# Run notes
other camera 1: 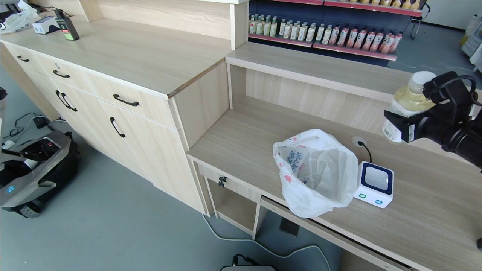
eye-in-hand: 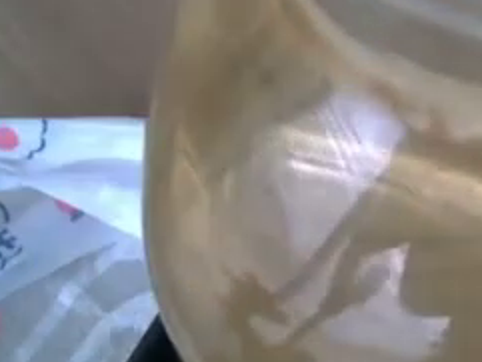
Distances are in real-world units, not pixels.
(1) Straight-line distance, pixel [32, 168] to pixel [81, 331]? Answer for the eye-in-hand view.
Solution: 9.6 cm
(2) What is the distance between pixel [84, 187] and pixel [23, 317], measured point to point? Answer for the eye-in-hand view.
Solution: 8.1 cm
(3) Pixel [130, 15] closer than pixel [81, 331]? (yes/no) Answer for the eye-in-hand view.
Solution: no
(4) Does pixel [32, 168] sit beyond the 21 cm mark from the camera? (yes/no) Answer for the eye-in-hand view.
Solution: yes
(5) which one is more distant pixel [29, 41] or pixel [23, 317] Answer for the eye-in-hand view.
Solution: pixel [29, 41]
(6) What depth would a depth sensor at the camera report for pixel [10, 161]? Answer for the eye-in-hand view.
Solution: 39.9 cm
